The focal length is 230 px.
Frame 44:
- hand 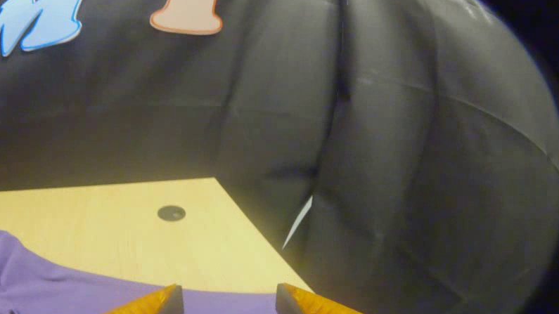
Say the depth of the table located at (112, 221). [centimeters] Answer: 27.2 cm.
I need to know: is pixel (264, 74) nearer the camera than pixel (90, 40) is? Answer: No.
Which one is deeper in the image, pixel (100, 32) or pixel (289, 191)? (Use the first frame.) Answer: Pixel (289, 191).
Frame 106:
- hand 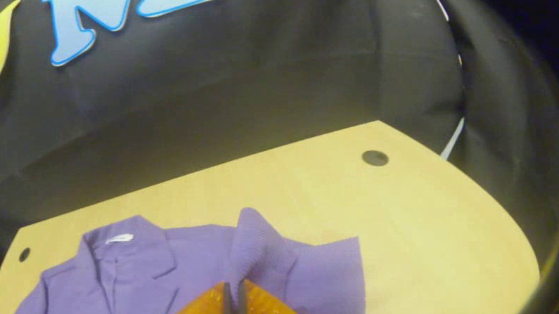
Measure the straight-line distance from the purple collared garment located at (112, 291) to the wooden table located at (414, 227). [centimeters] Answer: 43.5 cm.
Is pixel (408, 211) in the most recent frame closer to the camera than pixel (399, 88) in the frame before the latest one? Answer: Yes.
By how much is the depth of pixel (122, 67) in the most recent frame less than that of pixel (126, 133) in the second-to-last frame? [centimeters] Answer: 12.3 cm.
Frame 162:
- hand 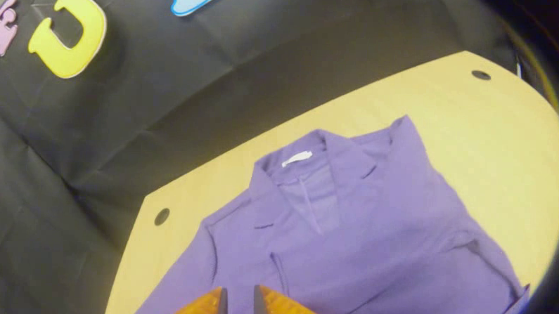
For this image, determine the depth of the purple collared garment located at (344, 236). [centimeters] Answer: 22.8 cm.
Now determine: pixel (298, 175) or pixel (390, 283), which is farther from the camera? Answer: Pixel (298, 175).
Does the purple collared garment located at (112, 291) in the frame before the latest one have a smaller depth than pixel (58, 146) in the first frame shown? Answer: Yes.
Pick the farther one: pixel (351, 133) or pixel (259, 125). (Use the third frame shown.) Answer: Pixel (259, 125).
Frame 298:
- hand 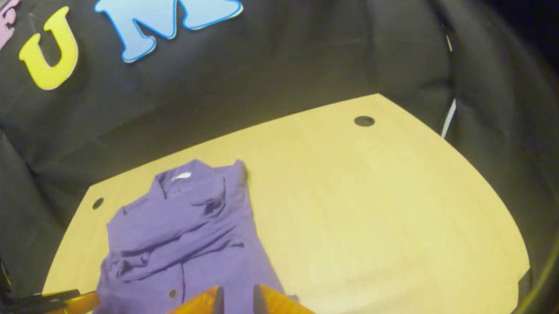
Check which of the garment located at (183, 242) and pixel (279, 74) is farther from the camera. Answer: Pixel (279, 74).
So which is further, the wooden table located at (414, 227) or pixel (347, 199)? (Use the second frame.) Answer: Pixel (347, 199).
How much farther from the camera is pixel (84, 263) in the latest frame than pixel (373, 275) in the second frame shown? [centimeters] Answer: 11.8 cm.
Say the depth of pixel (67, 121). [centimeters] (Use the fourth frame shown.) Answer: 51.5 cm.
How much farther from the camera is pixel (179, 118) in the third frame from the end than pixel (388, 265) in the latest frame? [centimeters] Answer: 14.2 cm.
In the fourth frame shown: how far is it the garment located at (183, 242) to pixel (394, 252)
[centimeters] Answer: 33.7 cm.
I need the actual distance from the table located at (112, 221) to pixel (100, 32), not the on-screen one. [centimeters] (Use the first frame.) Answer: 44.6 cm.
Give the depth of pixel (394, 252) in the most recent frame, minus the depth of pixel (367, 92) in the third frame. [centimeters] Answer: -22.6 cm.
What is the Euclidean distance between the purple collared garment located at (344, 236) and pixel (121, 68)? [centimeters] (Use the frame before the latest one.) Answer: 57.4 cm.
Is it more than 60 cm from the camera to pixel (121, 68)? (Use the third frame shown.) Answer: No.
